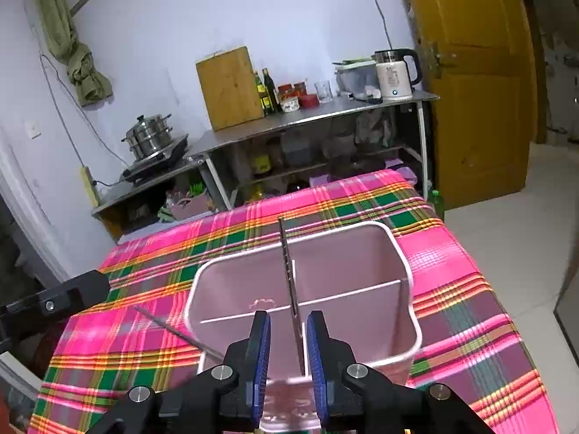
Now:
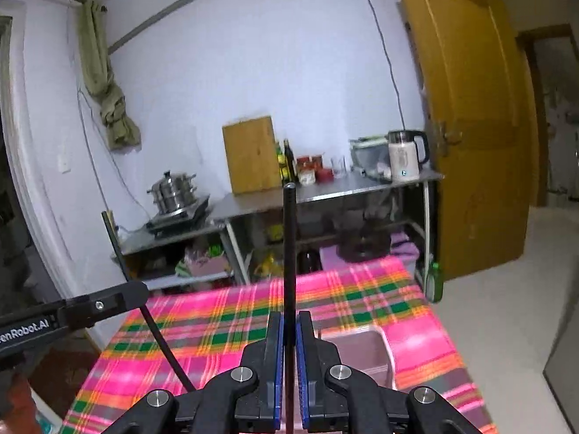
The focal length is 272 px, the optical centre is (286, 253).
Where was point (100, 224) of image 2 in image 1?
[78, 182]
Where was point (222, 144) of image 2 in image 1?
[197, 82]
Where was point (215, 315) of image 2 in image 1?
[186, 248]
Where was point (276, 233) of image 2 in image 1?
[262, 165]
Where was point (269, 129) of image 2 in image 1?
[246, 59]
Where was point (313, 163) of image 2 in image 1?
[296, 90]
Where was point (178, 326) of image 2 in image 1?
[146, 267]
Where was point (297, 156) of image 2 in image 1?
[278, 85]
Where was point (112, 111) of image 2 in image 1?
[79, 68]
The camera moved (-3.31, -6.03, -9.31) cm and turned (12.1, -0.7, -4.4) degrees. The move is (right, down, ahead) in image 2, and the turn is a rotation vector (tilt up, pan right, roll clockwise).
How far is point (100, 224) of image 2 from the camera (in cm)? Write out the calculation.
In image 1: (78, 182)
Lens distortion: too large to triangulate
Depth by eye ~ 126.5 cm
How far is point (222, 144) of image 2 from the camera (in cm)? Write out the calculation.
In image 1: (197, 82)
Lens distortion: too large to triangulate
Depth by eye ~ 155.6 cm
